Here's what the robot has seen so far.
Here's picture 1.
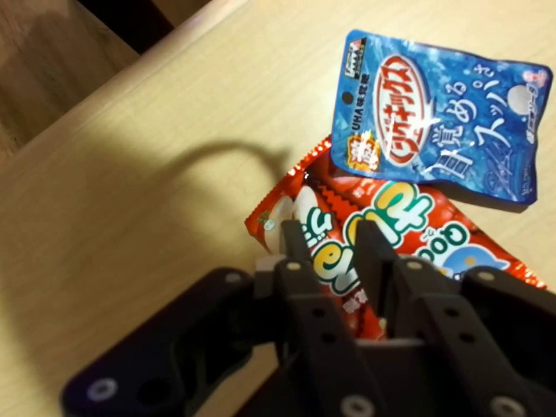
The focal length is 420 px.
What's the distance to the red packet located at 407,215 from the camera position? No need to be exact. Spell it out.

twenty-four centimetres

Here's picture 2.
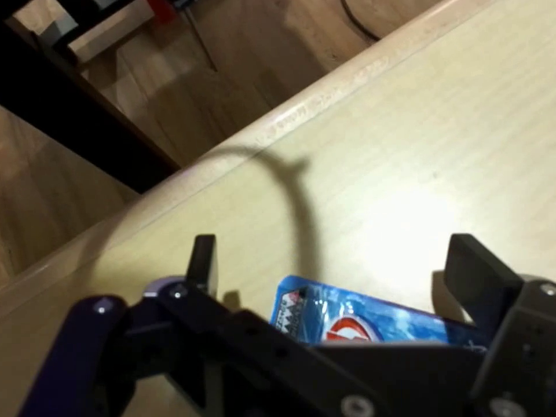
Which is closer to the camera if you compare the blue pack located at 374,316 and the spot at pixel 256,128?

the blue pack located at 374,316

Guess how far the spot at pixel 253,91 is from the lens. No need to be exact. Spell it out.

one hundred eleven centimetres

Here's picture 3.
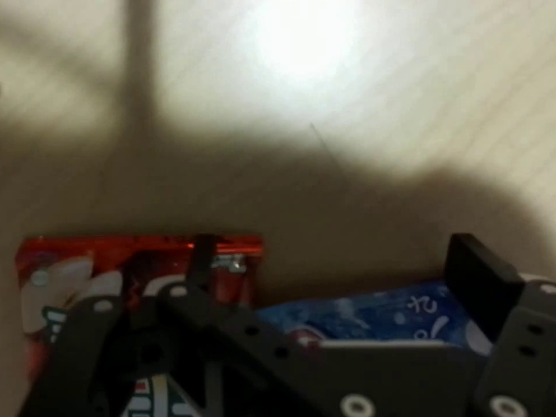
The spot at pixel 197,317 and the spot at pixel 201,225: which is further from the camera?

the spot at pixel 201,225

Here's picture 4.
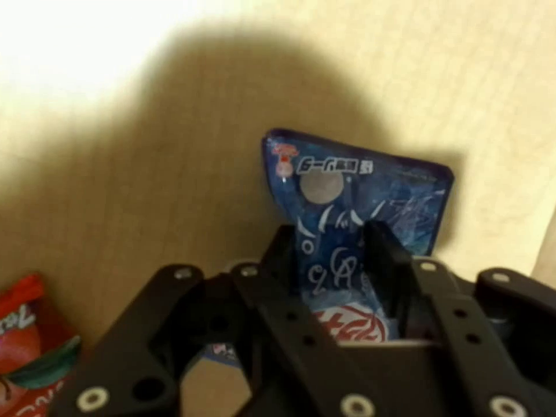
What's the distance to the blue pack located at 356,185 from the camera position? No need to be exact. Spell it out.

fifteen centimetres

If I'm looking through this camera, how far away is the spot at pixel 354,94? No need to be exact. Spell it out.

seventeen centimetres

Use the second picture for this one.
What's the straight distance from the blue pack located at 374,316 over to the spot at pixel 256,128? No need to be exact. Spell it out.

twelve centimetres

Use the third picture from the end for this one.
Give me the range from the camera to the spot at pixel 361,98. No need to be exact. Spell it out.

twenty-three centimetres

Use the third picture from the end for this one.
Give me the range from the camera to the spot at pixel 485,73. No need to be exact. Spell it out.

twenty-two centimetres

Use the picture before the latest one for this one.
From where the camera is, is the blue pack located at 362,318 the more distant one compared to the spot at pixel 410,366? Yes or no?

yes

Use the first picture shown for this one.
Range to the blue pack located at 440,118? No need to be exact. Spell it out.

twenty-five centimetres

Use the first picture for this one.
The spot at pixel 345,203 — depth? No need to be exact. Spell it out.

twenty-five centimetres

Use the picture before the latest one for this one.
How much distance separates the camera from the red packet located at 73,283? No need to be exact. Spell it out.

seventeen centimetres

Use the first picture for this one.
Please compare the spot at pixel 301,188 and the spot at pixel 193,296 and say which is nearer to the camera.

the spot at pixel 193,296

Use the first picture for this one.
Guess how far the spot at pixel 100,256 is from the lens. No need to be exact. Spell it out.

thirty centimetres

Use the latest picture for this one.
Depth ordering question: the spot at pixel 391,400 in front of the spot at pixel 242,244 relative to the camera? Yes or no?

yes

